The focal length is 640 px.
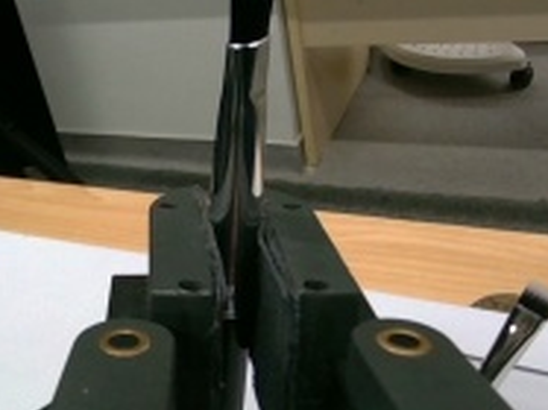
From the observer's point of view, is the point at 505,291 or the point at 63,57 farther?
the point at 63,57

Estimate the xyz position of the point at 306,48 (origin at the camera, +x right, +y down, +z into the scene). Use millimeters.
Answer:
(68, -363, 1504)

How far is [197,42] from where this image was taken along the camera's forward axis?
5.020 feet

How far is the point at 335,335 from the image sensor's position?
8.0 cm

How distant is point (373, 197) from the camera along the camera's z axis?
152.2 cm

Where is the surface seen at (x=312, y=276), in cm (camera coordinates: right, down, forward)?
(0.4, 0.9, 8.2)

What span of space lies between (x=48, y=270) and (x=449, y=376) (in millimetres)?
419

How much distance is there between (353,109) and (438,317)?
1.558 meters

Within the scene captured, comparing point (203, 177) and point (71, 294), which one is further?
point (203, 177)

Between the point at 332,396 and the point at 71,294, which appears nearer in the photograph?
the point at 332,396

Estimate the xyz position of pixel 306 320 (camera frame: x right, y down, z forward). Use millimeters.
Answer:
(4, 14, 79)

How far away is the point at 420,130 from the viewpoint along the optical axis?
5.703ft

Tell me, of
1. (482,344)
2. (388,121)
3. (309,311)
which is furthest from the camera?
(388,121)

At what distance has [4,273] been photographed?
0.449m

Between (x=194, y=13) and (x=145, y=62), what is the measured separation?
20.5cm

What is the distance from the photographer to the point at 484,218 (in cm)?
141.9

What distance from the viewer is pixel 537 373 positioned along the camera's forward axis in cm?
33.2

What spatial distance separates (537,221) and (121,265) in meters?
1.145

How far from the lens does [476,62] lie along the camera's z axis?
179.6 cm

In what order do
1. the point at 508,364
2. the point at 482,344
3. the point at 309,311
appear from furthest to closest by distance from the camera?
1. the point at 482,344
2. the point at 508,364
3. the point at 309,311

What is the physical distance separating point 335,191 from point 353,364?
1.496m

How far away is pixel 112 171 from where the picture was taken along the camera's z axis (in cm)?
176.0

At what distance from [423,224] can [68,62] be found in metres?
1.438
